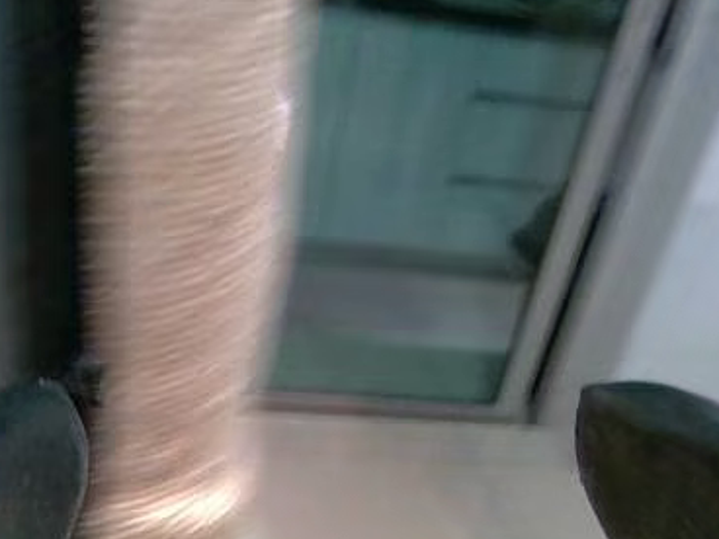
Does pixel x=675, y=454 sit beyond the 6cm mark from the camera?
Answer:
Yes.
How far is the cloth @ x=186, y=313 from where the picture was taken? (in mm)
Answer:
106mm.
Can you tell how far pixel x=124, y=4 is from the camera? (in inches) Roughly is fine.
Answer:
4in.
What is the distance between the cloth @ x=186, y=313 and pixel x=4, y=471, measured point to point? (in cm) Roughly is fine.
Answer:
4cm.
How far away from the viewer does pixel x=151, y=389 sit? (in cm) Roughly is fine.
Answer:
11cm.
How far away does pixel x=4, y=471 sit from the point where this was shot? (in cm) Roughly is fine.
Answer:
7cm.
